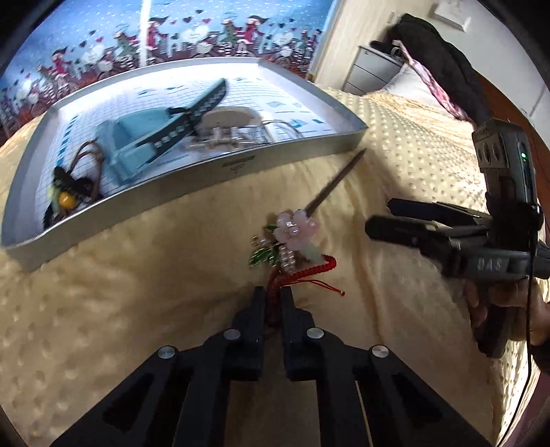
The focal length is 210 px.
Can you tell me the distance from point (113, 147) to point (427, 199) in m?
0.32

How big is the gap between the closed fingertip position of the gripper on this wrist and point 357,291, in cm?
5.8

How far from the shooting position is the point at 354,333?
4.52 inches

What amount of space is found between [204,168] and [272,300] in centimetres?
8.7

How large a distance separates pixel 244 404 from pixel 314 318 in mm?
63

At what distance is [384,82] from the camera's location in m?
0.73

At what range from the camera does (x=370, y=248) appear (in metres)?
0.15

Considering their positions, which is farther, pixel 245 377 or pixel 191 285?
pixel 191 285

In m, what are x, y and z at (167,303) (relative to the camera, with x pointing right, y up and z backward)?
(-0.053, -0.033, -0.097)

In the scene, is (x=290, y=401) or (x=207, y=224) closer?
(x=290, y=401)

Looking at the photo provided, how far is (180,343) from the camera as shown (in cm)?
8.9

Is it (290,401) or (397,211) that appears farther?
(397,211)

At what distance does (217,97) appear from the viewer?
0.412 feet

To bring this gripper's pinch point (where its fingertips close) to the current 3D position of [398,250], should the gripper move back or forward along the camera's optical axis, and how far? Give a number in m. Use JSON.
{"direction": "forward", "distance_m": 0.028}

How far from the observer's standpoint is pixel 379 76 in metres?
0.74

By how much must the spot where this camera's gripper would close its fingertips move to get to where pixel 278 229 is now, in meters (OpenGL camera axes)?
(0.005, 0.041, 0.000)

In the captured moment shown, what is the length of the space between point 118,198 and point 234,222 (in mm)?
74

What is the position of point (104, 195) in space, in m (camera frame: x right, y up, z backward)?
(-0.120, 0.031, -0.114)

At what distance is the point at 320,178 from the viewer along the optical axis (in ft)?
0.58

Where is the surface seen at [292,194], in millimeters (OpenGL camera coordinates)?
(16, 34, -158)

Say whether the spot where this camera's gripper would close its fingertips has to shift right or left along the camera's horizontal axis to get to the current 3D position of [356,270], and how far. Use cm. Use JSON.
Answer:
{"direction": "right", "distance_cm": 6.1}

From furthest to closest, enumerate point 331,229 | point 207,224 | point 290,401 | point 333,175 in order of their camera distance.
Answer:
point 333,175, point 331,229, point 207,224, point 290,401

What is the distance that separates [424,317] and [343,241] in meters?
0.09

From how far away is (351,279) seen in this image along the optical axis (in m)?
0.14

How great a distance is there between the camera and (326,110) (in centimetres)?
23.1

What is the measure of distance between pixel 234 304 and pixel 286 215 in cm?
6.5

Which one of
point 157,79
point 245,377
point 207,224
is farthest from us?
point 157,79
